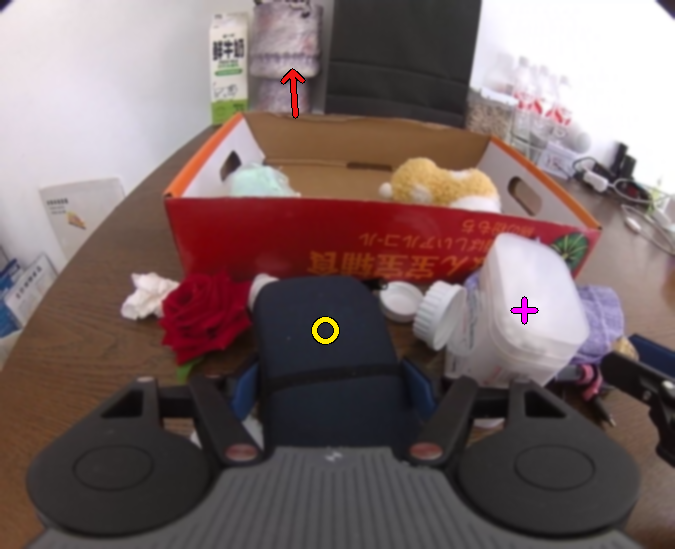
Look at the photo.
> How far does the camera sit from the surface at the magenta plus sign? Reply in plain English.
I'd say 102 millimeters.
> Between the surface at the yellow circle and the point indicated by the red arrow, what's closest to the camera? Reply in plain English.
The surface at the yellow circle is closest.
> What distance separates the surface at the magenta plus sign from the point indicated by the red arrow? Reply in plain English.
It comes to 525 millimeters.
